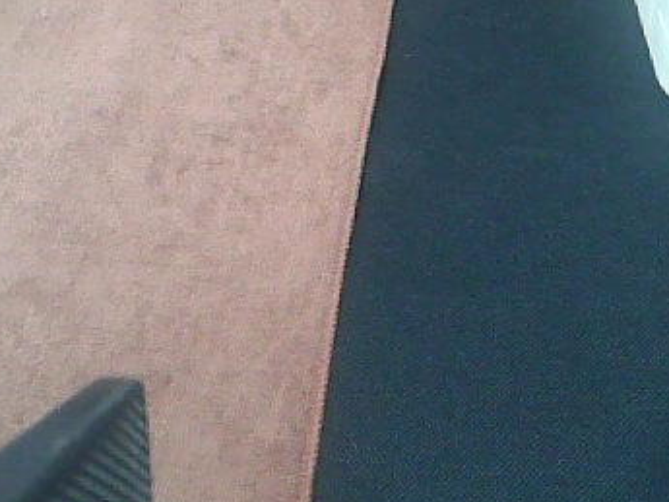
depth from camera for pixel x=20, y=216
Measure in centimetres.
Its depth is about 46.2 centimetres.
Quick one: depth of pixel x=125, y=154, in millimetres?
That's 480 millimetres.
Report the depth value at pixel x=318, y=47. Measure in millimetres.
Estimated at 515 millimetres.
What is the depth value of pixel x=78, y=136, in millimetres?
About 490 millimetres.
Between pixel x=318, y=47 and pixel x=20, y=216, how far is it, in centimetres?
Best guess: 17.1 centimetres.
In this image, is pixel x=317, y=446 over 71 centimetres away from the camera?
no
